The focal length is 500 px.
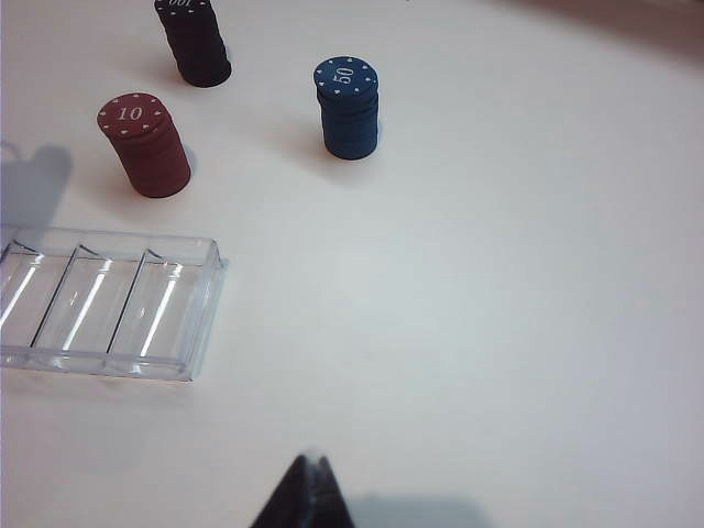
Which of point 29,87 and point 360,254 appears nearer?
point 360,254

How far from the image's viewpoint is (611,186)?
34.6cm

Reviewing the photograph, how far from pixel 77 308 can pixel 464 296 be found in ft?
0.737

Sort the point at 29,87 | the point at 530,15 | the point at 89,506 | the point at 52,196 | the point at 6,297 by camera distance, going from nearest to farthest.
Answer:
the point at 89,506
the point at 6,297
the point at 52,196
the point at 29,87
the point at 530,15

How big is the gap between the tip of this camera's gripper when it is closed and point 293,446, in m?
0.164

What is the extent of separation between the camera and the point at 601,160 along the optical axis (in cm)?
36.1

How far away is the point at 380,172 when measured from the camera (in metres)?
0.352

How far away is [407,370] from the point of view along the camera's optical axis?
0.271m

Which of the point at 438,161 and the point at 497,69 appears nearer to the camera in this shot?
the point at 438,161

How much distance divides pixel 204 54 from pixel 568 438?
0.356 meters

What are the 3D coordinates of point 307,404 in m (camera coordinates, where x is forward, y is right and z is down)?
(0.260, -0.026, 0.074)

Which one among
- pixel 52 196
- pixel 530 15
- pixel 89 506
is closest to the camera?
pixel 89 506

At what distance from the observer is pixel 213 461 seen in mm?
244

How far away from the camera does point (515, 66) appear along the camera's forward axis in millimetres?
419

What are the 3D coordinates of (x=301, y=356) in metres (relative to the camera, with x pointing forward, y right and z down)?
(0.274, -0.031, 0.052)

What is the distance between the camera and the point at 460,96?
39.8 centimetres

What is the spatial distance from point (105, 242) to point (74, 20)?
262 mm

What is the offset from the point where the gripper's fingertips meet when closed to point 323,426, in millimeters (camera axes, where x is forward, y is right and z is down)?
(158, -9, 46)

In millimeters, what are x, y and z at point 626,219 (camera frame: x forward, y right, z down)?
(330, 176, -28)

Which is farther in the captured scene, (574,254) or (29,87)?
(29,87)

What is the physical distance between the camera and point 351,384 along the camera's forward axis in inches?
10.48

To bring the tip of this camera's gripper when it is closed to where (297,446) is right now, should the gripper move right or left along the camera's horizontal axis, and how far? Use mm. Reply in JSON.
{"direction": "left", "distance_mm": 21}

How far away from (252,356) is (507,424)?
139mm

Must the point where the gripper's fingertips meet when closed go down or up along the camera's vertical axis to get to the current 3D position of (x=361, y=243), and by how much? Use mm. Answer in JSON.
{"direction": "up", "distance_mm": 49}

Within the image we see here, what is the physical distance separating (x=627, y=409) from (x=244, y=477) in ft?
0.646

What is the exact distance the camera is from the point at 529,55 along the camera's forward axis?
427 mm

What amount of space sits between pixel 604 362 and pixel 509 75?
0.820ft
